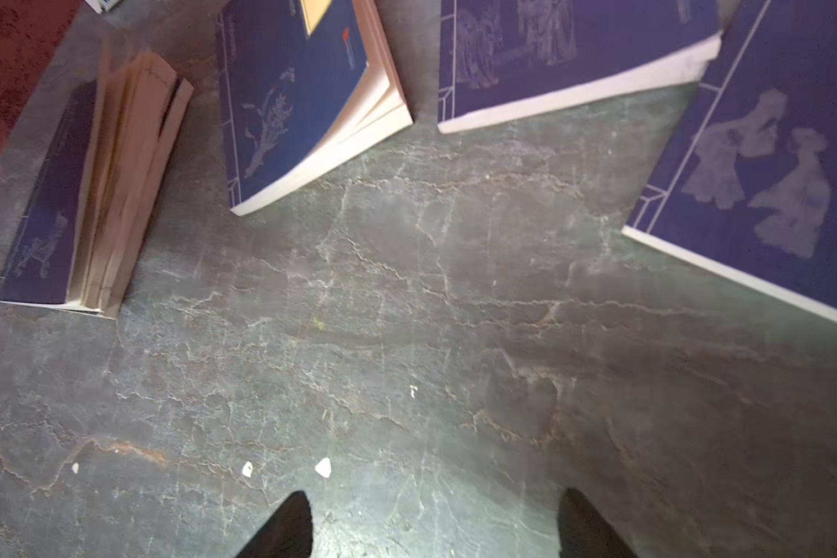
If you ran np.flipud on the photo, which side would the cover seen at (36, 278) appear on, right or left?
left

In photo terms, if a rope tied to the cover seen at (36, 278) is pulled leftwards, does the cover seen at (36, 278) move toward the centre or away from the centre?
away from the centre

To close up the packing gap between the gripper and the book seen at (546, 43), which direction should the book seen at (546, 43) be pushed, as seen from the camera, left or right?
left

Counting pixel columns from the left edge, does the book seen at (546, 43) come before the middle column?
no

